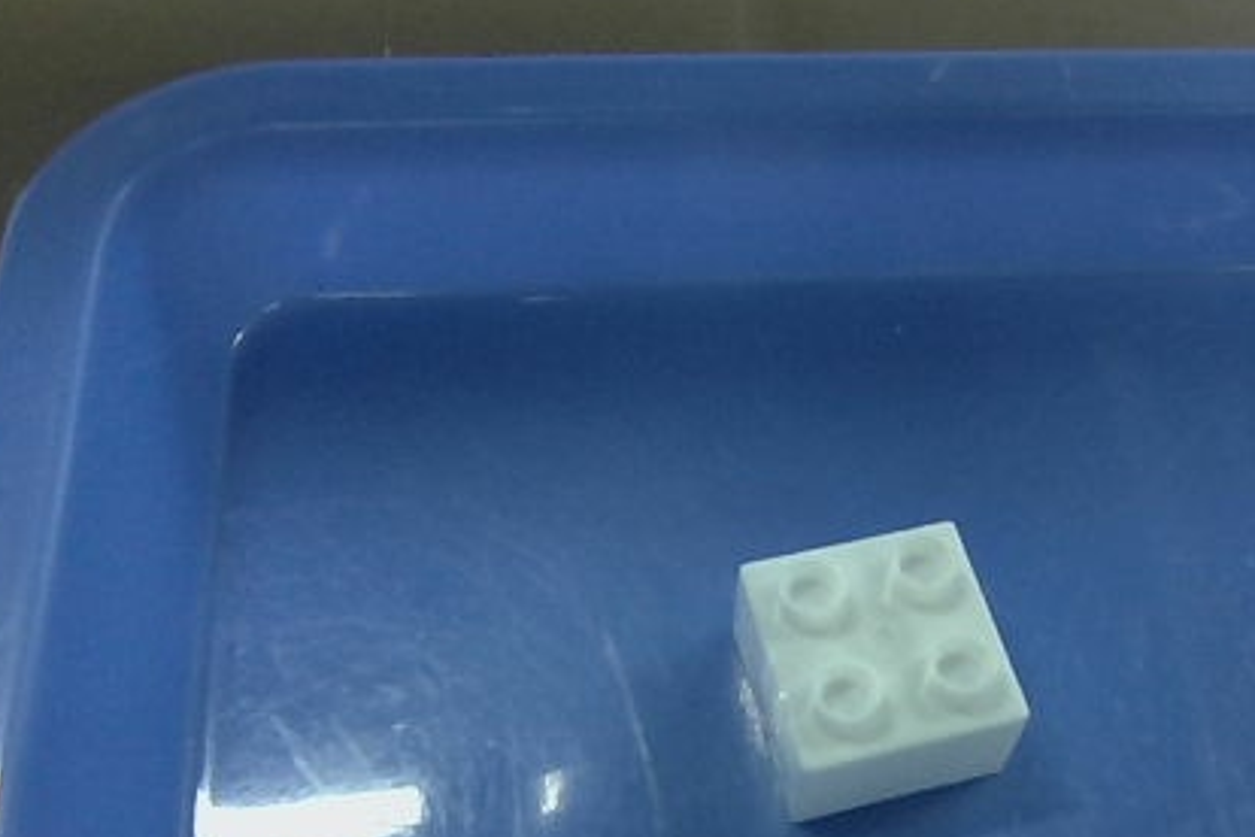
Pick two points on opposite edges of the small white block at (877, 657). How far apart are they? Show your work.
Physical size: about 3.5 cm
Opposite edges: (850, 544), (910, 789)
Apparent size = sqrt((910 - 850)^2 + (789 - 544)^2) = 252 px
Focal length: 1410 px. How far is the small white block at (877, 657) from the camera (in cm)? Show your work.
Distance = focal length * physical size / apparent size = 1410 * 3.5 / 252 = 19.6 cm
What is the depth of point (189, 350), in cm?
22.3
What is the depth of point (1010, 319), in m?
0.245
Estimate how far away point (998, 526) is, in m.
0.224
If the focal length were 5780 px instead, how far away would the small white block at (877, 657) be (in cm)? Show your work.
Distance = focal length * physical size / apparent size = 5780 * 3.5 / 252 = 80.3 cm
